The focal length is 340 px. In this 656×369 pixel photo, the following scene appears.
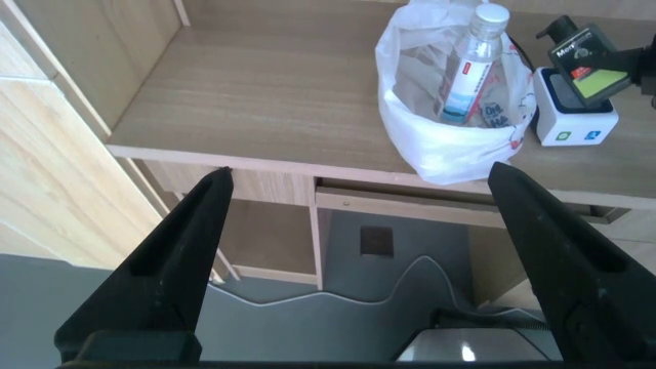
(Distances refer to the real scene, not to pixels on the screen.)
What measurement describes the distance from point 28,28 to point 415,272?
1.032 meters

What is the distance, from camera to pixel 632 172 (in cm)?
47.6

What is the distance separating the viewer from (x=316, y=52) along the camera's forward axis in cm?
61.1

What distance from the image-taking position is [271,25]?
0.660 metres

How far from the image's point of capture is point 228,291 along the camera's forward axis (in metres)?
1.036

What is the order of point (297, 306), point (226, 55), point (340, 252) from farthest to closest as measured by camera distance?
point (340, 252)
point (297, 306)
point (226, 55)

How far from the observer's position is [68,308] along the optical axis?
1011mm

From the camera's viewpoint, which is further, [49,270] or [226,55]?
[49,270]

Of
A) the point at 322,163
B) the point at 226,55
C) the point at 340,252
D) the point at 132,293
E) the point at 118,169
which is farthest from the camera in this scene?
the point at 340,252

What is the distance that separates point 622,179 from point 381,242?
2.392 ft

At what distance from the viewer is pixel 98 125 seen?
1.583 ft

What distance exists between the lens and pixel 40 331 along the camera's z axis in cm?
96.9

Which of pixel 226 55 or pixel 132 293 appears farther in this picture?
pixel 226 55

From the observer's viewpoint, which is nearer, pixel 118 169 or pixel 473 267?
pixel 118 169

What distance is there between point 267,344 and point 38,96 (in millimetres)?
789

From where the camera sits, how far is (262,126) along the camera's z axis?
50.5cm

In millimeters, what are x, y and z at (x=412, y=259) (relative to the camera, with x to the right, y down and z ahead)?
(278, 224, 1101)

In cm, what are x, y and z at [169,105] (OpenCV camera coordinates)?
(-24.7, -13.5, 53.0)

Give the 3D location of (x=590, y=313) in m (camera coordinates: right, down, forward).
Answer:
(0.062, 0.029, 0.079)

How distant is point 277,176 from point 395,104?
21.5 centimetres

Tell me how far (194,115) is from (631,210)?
67.0 centimetres

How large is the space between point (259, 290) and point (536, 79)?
2.902ft

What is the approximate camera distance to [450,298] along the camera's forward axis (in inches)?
40.46
